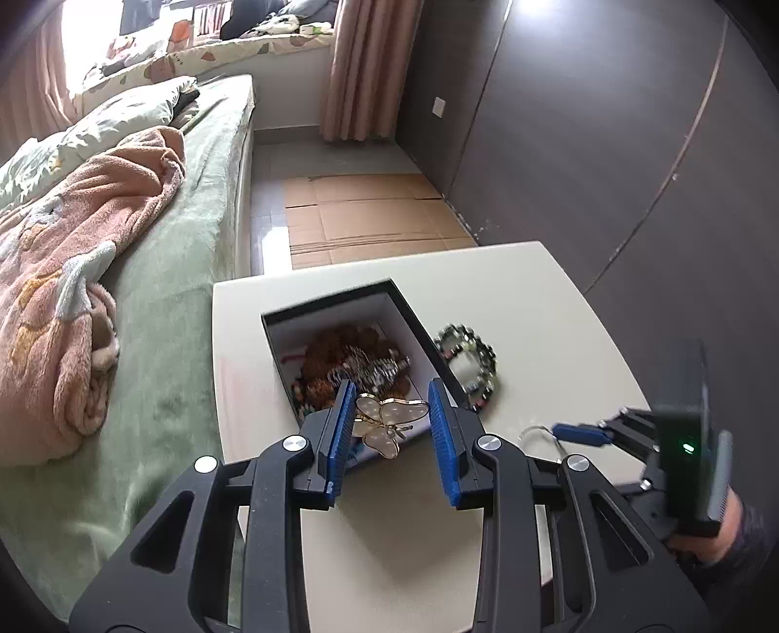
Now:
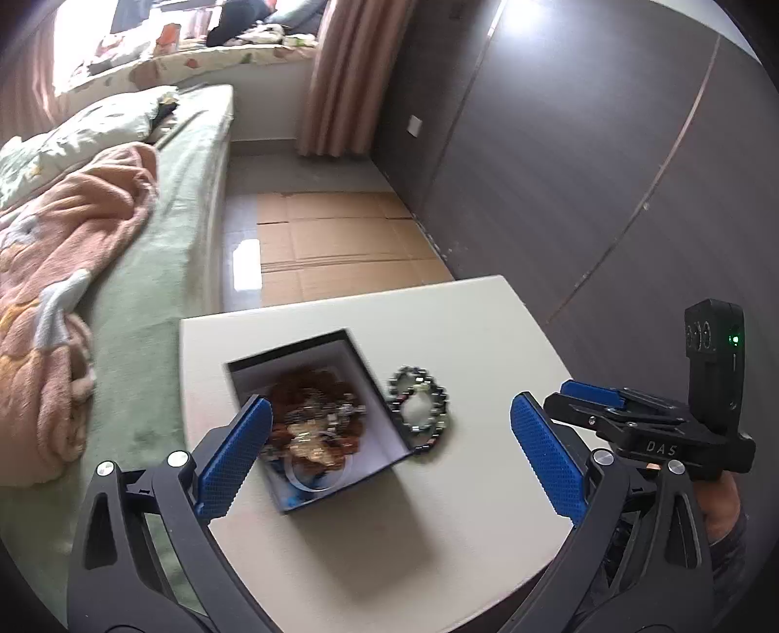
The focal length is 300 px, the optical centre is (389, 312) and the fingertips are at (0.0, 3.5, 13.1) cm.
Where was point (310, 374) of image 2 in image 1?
[352, 331]
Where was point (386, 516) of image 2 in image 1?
[432, 486]
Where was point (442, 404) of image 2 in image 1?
[490, 363]
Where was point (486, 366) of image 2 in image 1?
[530, 327]
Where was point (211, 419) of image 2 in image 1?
[243, 382]
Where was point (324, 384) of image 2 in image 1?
[366, 342]
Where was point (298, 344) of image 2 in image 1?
[340, 296]
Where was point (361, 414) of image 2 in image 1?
[407, 372]
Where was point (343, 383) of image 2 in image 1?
[387, 341]
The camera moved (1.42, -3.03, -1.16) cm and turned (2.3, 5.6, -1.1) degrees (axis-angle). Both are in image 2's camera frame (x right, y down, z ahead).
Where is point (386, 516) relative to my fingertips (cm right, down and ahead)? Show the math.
Match in image 1: (432, 486)
Lens distortion: too large to triangulate
Depth ≈ 20.7 cm
Right of the camera ≈ -0.3 cm
Down from the camera ≈ 17.0 cm
From the fingertips = (right, down, depth) - fingertips = (-0.3, 17.0, 20.7) - (0.0, 3.5, 13.1) = (-0.3, 13.5, 7.6) cm
Is that point where the fingertips would close? no
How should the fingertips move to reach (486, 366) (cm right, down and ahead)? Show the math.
Match in image 1: (530, 327)
Lens distortion: too large to triangulate
Depth ≈ 33.5 cm
Right of the camera ≈ 11.3 cm
Down from the camera ≈ 6.4 cm
From the fingertips = (right, down, depth) - fingertips = (11.3, 6.4, 33.5) - (0.0, 3.5, 13.1) = (11.3, 2.9, 20.4) cm
Is that point where the fingertips would close? no
